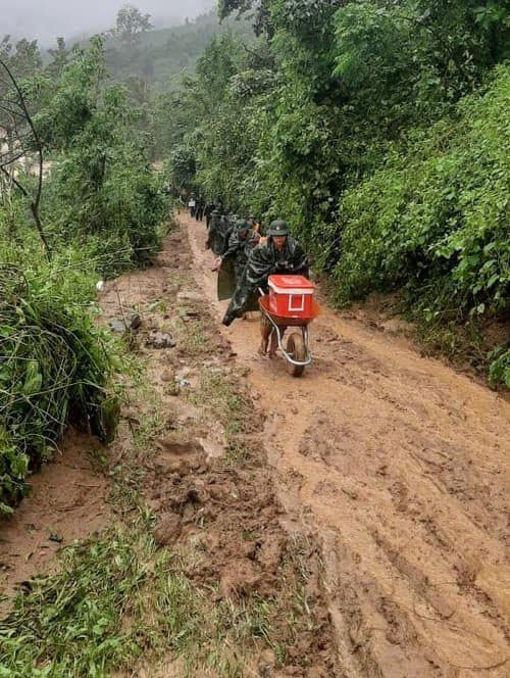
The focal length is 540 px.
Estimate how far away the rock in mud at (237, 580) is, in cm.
301.8
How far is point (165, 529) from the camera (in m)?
3.420
